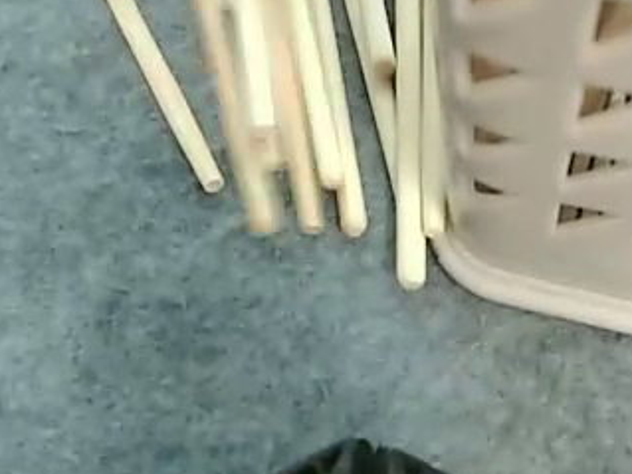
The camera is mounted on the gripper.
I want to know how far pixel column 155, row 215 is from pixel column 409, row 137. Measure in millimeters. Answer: Measured point to point, pixel column 155, row 215 and pixel column 409, row 137 are 56 millimeters apart.
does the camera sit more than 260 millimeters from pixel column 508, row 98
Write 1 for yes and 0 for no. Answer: 0
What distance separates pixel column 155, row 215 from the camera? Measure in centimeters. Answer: Pixel column 155, row 215 sits 19.5 centimeters from the camera.
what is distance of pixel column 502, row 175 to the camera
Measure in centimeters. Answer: From the viewpoint of this photo, pixel column 502, row 175 is 13.9 centimeters away.
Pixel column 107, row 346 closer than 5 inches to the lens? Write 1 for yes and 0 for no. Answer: 0
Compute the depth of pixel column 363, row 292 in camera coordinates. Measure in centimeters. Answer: Looking through the camera, pixel column 363, row 292 is about 17.8 centimeters away.
